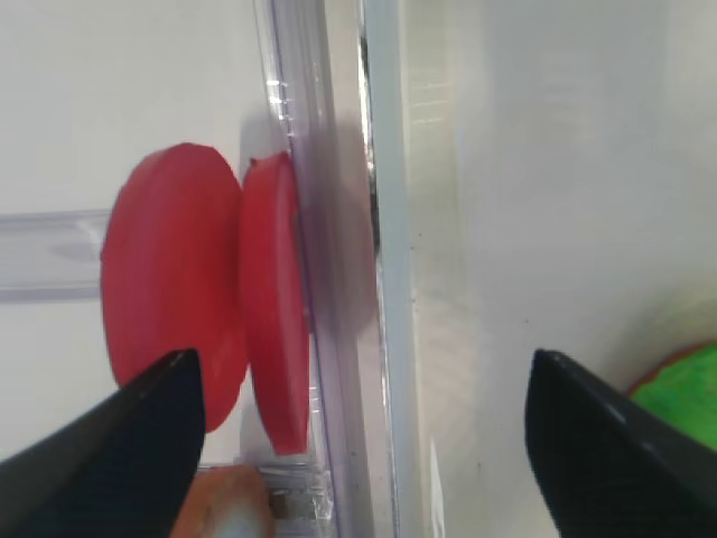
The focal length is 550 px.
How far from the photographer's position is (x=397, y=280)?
0.201m

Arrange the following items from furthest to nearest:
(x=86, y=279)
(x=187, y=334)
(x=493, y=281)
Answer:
1. (x=86, y=279)
2. (x=493, y=281)
3. (x=187, y=334)

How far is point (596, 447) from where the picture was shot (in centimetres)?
9.0

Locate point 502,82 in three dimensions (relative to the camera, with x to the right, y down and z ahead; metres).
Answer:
(0.045, -0.051, 0.175)

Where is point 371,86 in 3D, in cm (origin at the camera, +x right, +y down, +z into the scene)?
(0.4, -5.2, 18.1)

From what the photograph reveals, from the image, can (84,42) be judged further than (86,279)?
No

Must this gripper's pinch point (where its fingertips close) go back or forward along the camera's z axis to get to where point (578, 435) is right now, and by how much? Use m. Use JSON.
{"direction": "back", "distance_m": 0.025}

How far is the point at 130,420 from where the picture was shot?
0.089m

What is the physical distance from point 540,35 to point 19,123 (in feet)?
0.598

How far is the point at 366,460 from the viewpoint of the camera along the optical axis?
0.227m

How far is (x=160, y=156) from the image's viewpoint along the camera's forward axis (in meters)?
0.139

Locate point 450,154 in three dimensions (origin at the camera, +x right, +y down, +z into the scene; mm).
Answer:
(31, -30, 184)

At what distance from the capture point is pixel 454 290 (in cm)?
19.9

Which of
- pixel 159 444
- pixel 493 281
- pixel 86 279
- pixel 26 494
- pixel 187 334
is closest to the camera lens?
pixel 26 494

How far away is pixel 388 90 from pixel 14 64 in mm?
132

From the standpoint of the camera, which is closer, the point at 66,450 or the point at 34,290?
the point at 66,450

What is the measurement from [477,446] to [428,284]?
0.236 ft

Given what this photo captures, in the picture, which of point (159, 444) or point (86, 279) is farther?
point (86, 279)

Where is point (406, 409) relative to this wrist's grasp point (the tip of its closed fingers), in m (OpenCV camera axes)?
(0.017, 0.037, 0.096)

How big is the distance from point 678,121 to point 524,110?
4.6 cm

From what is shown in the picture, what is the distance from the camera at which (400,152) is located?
0.186 m

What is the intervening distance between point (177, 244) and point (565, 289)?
131mm

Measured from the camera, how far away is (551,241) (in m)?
0.189

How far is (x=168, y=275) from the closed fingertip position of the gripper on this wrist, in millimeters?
52

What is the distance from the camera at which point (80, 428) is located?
0.085 metres

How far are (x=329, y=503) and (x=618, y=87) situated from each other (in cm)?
19.5

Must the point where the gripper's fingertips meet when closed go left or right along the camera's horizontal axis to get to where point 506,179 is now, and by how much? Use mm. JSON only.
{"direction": "right", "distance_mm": 48}
